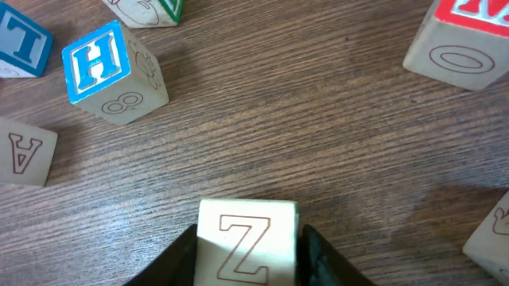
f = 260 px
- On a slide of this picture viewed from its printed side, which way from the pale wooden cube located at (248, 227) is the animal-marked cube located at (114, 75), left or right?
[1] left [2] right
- 1
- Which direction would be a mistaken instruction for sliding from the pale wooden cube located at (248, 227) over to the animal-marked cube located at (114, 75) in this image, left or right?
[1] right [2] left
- 1
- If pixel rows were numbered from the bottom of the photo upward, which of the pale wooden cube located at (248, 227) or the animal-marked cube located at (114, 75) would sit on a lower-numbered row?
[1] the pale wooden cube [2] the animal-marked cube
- 1
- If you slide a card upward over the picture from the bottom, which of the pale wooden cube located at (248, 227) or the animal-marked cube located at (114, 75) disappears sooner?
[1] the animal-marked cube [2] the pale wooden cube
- 2
